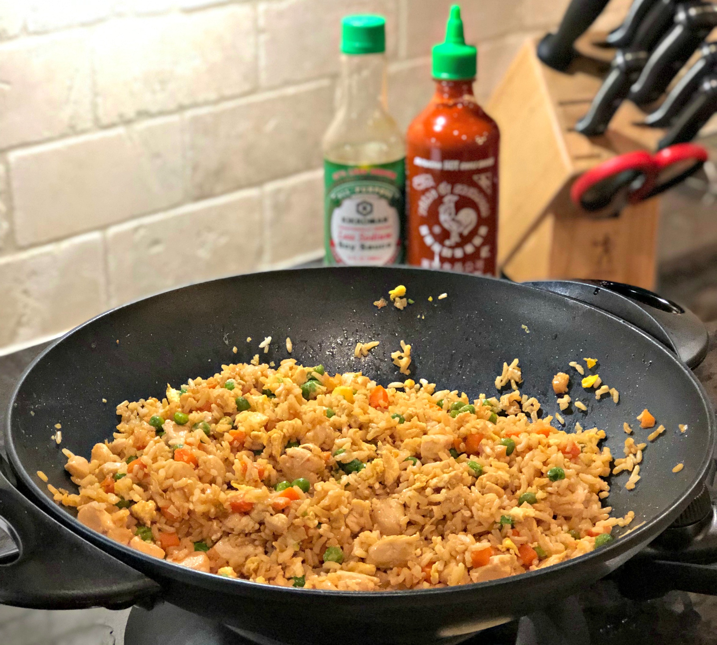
(1) How far back from the lens is the fried rice at pixel (x=343, y=479)?
1. 139.9 cm
2. 71.6 cm
Solution: 2.
(2) Estimate the camera's range to the red handled scissors at pixel (x=634, y=178).
1. 101.8 cm
2. 208.9 cm
Solution: 1.
(3) What's the distance to the wooden knife block at pixel (x=555, y=169) from the camera position?
1. 104.5 cm
2. 149.8 cm
Solution: 1.
(4) Estimate the camera's range to the green bottle cap at pixel (x=454, y=52).
1. 37.0 cm
2. 135.4 cm
3. 87.9 cm
4. 57.0 cm
Solution: 3.
(5) From the camera's point of view, is the sriracha bottle at pixel (x=453, y=166) or the point at (x=137, y=177) farther away?
1. the sriracha bottle at pixel (x=453, y=166)
2. the point at (x=137, y=177)
Solution: 2.
(6) Is the point at (x=485, y=190) further away from the camera than the point at (x=565, y=450)?
1. No
2. Yes
Solution: 2.
(7) What is the distance between the sriracha bottle at pixel (x=453, y=166) and the green bottle cap at pixel (x=454, y=52), measured point to point?
1. 13.7 cm
2. 7.3 cm
3. 3.9 cm
4. 2.1 cm
Solution: 2.
(8) Along the viewing direction, how far away is the chicken piece at pixel (x=392, y=551)?
1. 67.7 cm
2. 96.8 cm
Solution: 1.
